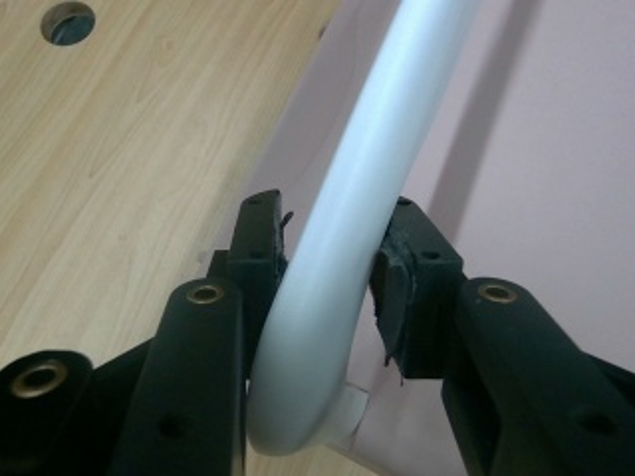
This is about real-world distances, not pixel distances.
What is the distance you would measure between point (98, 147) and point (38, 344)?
0.517ft

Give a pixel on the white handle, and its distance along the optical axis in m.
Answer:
[342,268], 0.087 m

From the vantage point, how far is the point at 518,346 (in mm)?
67

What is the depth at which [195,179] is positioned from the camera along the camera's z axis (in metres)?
0.34

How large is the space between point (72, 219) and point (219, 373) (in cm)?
31.7

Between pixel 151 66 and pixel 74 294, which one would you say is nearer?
pixel 74 294

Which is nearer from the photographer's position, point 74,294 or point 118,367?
point 118,367

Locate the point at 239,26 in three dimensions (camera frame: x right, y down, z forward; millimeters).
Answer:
(-70, -189, 379)

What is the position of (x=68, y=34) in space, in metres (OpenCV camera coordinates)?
(-0.223, -0.182, 0.369)

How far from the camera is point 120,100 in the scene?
0.35m

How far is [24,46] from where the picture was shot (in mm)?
364

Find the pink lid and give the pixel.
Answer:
(590,169)

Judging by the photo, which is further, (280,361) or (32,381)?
(280,361)

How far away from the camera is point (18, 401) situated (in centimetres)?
5.5

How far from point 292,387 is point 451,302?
1.41 inches

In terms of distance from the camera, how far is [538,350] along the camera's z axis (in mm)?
66

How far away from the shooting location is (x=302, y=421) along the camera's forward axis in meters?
0.09

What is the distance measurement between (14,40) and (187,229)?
0.24 meters

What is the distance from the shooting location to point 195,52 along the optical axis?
370 mm
